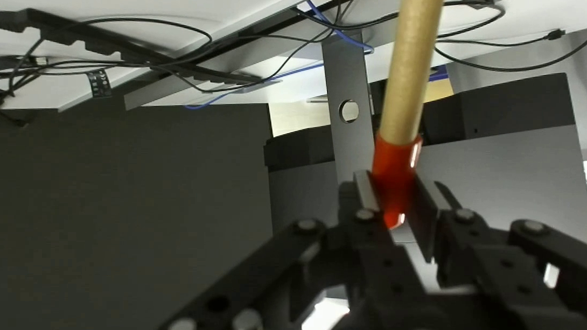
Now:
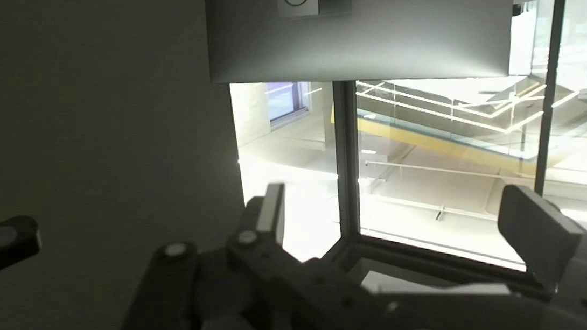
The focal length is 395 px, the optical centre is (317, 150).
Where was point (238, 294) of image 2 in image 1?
on the gripper
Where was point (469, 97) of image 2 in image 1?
hidden
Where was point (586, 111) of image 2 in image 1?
out of view
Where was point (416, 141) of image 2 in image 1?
hidden
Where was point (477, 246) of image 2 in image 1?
out of view
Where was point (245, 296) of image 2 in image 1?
on the gripper
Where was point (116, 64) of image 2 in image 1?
[188, 257]
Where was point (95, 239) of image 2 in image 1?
out of view
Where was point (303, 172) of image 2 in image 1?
hidden
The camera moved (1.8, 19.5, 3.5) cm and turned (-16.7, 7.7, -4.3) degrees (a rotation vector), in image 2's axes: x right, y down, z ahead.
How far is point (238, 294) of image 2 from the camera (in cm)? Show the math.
Match in image 1: it moves with the camera, so can't triangulate
Depth ≈ 11.3 cm
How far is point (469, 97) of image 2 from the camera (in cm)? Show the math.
Match in image 1: hidden, so can't triangulate
Depth ≈ 426.2 cm
